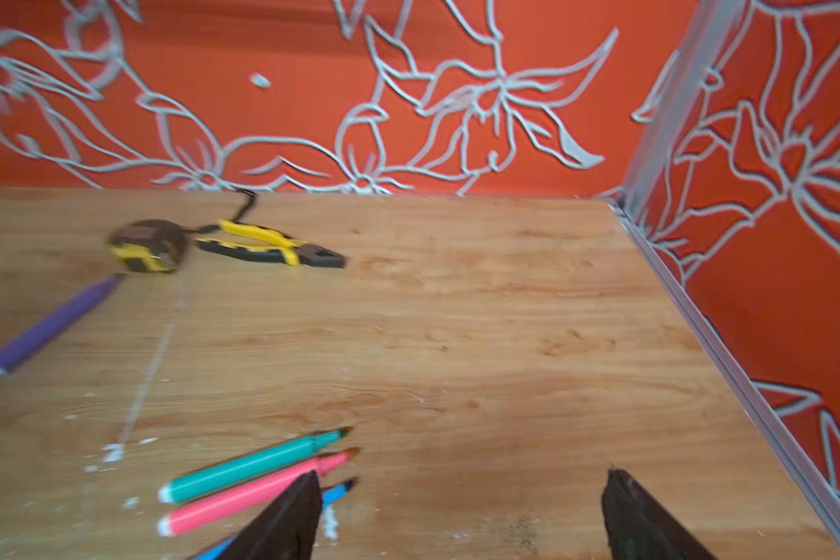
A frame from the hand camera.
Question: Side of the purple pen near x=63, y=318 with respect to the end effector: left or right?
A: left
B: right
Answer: A

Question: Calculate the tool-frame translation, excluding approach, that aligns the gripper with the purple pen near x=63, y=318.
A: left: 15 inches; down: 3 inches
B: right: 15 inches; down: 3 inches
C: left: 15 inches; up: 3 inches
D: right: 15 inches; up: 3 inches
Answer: A

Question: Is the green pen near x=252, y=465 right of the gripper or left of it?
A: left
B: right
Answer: A

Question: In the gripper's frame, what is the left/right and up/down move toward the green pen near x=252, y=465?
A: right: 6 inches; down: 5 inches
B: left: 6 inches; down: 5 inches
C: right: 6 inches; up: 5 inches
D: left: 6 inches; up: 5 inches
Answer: B

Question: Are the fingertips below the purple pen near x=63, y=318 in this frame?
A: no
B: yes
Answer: B

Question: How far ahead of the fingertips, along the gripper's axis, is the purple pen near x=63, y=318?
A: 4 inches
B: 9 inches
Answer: B

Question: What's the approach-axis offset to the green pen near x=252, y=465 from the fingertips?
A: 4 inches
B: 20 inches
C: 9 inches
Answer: A

